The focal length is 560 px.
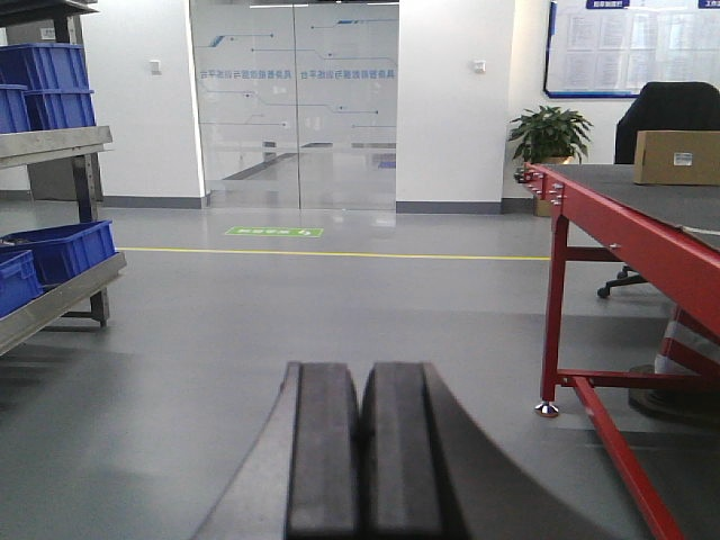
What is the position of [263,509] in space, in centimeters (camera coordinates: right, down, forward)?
(-1.3, 3.5, 7.5)

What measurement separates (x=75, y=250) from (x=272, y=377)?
873 millimetres

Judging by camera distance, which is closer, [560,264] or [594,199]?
[594,199]

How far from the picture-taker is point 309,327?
2478 millimetres

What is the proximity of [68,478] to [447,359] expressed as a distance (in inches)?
52.31

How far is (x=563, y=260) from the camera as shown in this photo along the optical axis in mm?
1719

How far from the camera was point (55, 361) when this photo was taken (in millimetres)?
2168

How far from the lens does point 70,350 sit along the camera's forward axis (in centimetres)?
226.6

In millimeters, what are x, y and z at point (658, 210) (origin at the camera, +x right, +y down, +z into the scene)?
(645, -91, 1213)

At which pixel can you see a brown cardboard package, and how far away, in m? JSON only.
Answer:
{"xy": [676, 158], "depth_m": 1.606}

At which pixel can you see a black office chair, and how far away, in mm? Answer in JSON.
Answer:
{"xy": [665, 111], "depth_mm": 2902}

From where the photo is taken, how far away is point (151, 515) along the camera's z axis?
1.373 m

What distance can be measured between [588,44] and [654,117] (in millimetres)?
2160

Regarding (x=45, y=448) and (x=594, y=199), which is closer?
(x=594, y=199)

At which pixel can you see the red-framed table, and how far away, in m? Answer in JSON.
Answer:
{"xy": [596, 215], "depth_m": 1.388}

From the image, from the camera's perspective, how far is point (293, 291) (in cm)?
294.9

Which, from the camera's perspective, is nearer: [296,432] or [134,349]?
[296,432]

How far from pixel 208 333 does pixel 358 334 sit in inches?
25.74

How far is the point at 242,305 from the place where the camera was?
274.9 centimetres

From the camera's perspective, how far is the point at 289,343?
2324 millimetres
